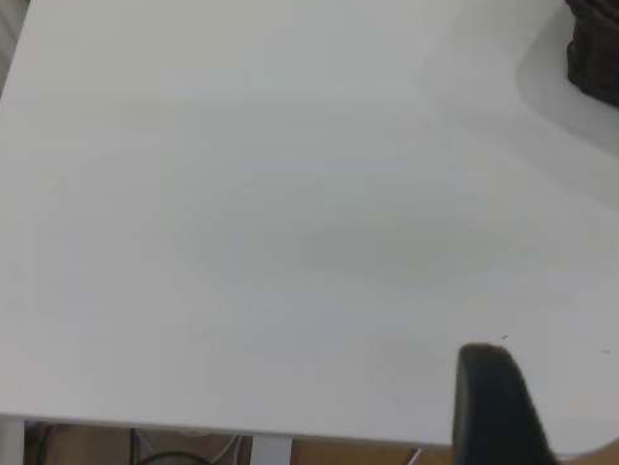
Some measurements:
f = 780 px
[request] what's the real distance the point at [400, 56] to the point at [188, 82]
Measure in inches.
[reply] 6.2 inches.
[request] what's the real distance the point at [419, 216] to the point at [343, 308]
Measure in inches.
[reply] 3.2 inches.
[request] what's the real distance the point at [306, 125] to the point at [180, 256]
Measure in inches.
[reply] 5.0 inches.
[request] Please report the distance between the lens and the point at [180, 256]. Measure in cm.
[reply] 51.9 centimetres.
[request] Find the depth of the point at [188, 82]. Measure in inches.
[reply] 22.6 inches.
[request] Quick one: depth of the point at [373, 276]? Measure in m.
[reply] 0.502 metres.
